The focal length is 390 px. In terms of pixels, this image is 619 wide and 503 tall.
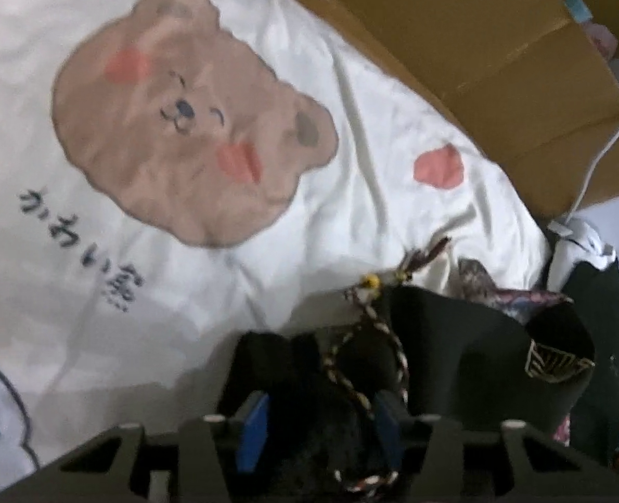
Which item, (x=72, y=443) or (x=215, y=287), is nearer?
(x=72, y=443)

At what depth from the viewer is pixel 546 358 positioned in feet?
0.984

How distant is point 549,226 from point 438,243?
253mm

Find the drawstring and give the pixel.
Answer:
(402, 360)

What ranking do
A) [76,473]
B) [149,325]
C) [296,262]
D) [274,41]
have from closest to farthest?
[76,473] < [149,325] < [296,262] < [274,41]

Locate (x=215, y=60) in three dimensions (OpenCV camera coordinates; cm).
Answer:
(-7.2, -15.1, 26.6)

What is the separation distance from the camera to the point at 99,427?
168 millimetres

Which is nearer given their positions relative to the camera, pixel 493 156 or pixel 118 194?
pixel 118 194

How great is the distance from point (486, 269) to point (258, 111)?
0.254 meters

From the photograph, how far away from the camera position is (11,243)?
0.168 metres

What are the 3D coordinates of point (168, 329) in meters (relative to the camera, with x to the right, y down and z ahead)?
(-0.081, 0.043, 0.206)

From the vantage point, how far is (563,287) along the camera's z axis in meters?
0.398

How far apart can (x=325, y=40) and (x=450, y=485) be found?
365 millimetres

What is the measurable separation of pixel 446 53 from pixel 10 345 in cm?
48.7

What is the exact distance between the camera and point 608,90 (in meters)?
0.300

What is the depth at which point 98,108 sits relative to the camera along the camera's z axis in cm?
21.1

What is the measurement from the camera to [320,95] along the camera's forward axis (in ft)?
1.017

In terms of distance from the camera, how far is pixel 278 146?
0.275 meters
